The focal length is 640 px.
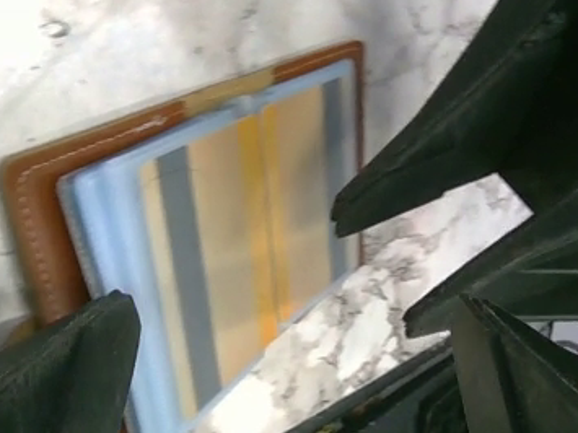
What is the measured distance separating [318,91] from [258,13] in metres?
0.037

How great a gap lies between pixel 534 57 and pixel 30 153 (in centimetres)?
15.7

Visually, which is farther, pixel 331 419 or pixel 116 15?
pixel 331 419

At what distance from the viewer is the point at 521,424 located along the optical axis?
0.325 feet

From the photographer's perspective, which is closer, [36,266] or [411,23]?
[36,266]

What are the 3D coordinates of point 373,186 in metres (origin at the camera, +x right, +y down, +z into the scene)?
(0.028, -0.010, 0.212)

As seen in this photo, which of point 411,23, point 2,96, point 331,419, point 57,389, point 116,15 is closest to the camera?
point 57,389

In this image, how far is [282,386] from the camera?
27.4 centimetres

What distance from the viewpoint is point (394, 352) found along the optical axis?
374 millimetres

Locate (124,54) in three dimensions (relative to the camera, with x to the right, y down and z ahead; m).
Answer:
(-0.043, -0.043, 0.171)

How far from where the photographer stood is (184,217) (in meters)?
0.184

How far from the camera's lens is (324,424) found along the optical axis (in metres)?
0.325

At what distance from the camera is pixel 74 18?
0.513ft

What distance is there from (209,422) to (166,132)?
11.4 centimetres

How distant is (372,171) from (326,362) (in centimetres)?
12.5

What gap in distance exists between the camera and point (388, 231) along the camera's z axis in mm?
333

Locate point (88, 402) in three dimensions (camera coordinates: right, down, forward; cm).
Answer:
(-3.7, 3.5, 12.0)

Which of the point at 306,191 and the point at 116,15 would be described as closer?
the point at 116,15

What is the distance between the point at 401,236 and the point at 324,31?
0.454ft

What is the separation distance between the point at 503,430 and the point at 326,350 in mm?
196

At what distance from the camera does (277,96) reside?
21.4cm

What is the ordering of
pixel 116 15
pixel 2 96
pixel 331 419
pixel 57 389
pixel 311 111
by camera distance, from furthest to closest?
1. pixel 331 419
2. pixel 311 111
3. pixel 116 15
4. pixel 2 96
5. pixel 57 389

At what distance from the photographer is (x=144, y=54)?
0.176 metres
